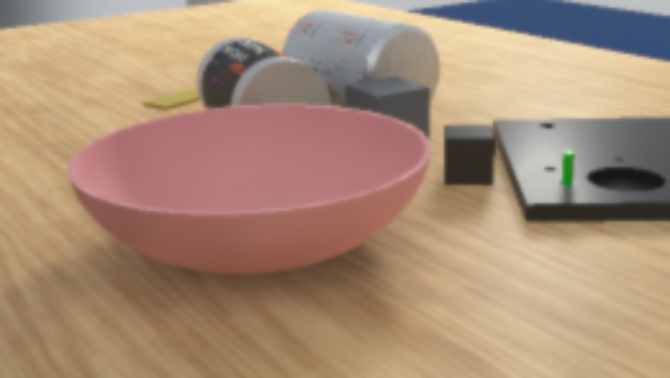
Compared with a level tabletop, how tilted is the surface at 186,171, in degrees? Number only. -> 45
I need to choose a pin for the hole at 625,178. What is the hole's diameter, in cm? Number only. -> 4.4
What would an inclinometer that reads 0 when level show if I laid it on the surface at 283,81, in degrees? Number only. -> 90
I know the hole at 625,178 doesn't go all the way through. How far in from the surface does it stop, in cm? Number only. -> 0.8
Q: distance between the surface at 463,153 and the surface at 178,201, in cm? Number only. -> 17.0
